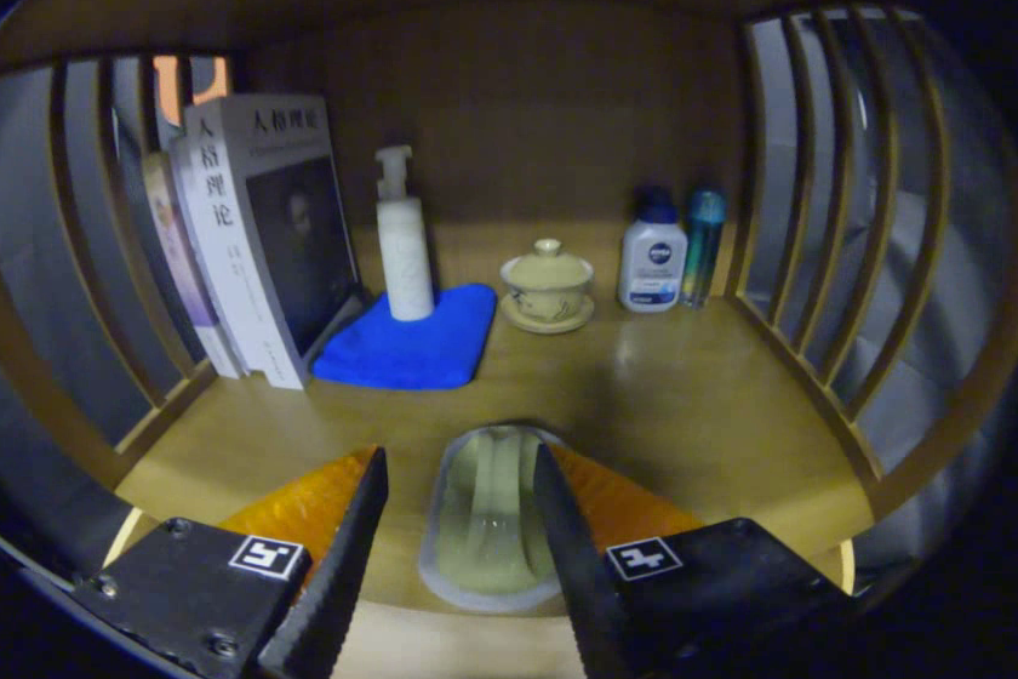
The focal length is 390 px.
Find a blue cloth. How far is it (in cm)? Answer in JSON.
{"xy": [387, 354], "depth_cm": 30.6}
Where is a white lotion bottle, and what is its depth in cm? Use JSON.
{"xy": [402, 233], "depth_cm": 34.7}
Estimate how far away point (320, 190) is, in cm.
33.7
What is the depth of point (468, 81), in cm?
30.3
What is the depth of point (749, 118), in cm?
26.6
